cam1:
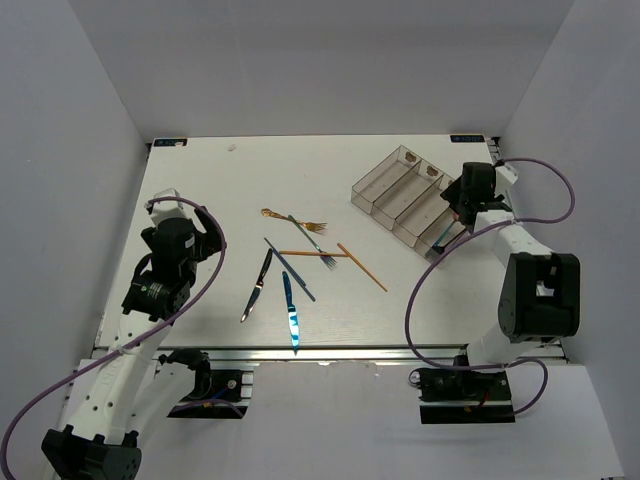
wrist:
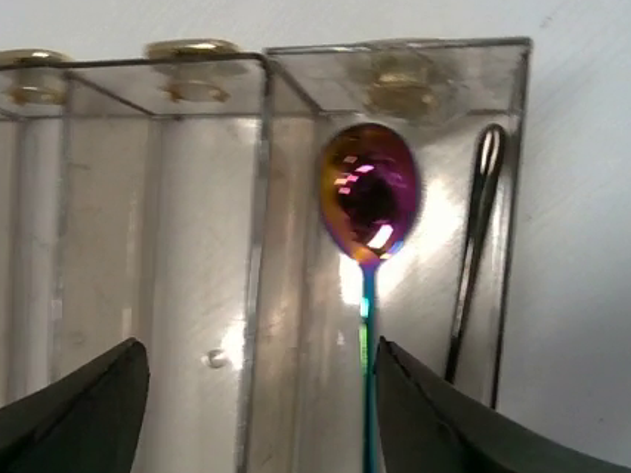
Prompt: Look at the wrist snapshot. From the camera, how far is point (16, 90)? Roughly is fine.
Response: Approx. 25 centimeters.

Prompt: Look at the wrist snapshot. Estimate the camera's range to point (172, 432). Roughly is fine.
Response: Approx. 26 centimeters.

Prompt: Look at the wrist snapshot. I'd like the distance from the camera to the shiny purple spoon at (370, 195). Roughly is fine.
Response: Approx. 22 centimeters.

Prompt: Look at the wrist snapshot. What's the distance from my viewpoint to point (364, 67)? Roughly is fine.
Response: Approx. 19 centimeters.

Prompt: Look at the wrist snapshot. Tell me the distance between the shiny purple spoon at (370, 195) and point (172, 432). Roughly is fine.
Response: Approx. 14 centimeters.

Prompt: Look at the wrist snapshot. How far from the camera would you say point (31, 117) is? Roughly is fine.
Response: Approx. 29 centimeters.

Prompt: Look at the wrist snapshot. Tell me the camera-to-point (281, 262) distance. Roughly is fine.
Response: Approx. 25 centimeters.

